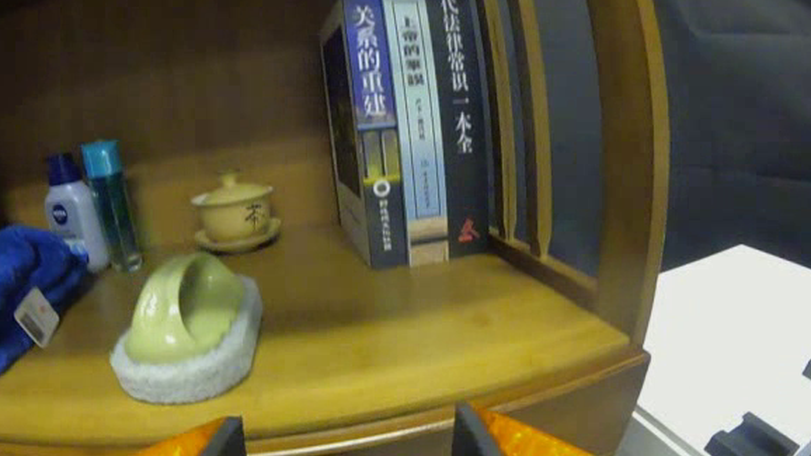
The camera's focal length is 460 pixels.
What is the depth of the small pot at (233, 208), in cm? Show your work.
Real size ≈ 7.3 cm
Edge pixels: (199, 215), (270, 196)
Size in the image = sqrt((270 - 199)^2 + (215 - 196)^2) = 73 px
Distance from the camera = focal length * real size / size in the image = 460 * 7.3 / 73 = 46.0 cm
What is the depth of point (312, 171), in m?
0.534
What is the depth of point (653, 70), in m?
0.162
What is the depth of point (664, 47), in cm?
82.3
